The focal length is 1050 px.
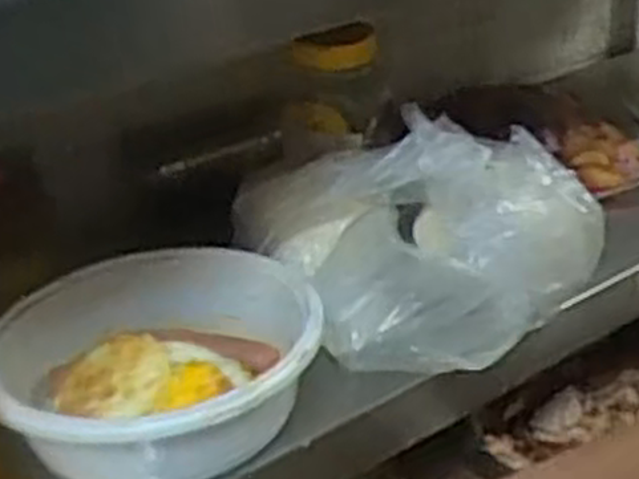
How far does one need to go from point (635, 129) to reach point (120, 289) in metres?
0.454

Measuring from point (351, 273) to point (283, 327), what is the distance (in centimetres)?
6.5

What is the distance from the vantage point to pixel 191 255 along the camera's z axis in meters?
0.613

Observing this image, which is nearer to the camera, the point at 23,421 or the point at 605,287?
the point at 23,421

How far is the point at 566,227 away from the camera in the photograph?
23.28 inches

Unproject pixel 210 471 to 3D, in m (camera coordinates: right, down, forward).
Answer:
(-0.053, 0.113, 0.511)

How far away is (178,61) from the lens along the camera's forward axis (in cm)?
78.1

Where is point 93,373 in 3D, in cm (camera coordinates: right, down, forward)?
(-11.7, 6.9, 54.6)

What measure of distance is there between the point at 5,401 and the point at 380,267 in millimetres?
199

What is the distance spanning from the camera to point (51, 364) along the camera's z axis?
584 mm

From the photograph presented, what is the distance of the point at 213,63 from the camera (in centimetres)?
78.1

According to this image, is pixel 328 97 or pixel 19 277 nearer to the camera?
pixel 19 277

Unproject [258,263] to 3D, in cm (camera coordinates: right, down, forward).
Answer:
(-3.5, 1.4, 60.6)

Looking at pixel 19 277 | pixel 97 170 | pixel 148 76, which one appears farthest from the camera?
pixel 148 76

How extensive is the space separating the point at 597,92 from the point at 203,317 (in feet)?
1.565

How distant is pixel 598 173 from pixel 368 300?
0.930 feet

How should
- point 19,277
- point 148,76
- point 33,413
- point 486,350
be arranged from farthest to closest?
point 148,76 → point 19,277 → point 486,350 → point 33,413

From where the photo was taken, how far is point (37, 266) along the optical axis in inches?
24.67

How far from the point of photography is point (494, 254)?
1.796 feet

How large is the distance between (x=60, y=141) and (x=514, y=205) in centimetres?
31.2

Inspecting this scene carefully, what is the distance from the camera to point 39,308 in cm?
58.8

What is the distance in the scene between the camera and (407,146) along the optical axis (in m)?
0.586

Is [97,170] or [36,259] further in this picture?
[97,170]
